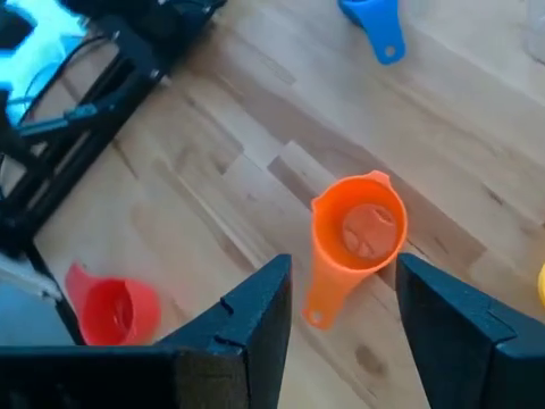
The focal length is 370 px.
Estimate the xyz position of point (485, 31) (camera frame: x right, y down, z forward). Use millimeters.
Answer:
(215, -176, 348)

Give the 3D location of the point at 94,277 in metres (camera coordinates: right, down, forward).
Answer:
(-0.228, 0.095, 0.503)

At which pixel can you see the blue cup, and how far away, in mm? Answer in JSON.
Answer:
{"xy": [375, 18], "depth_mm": 354}

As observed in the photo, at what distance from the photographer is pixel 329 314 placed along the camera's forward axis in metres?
0.32

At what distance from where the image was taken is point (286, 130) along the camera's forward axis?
426 mm

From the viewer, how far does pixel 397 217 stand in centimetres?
32.7

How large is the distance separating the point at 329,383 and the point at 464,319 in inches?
12.95

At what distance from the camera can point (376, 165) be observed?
0.37 m

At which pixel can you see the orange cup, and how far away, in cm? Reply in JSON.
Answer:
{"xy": [358, 236], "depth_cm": 36.6}

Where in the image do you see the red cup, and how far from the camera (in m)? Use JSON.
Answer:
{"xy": [114, 309], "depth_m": 0.446}

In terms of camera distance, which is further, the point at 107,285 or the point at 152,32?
the point at 152,32

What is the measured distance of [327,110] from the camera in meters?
0.41

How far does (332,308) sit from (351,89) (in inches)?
9.31

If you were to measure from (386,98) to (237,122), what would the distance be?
18.1cm

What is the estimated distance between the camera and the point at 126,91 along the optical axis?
51.3cm

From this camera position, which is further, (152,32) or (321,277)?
(152,32)

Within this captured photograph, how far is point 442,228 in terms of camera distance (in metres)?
0.33

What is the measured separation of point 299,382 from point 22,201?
0.47 meters

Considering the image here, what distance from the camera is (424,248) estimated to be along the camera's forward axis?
1.107 feet

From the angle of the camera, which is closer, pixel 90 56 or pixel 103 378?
pixel 103 378
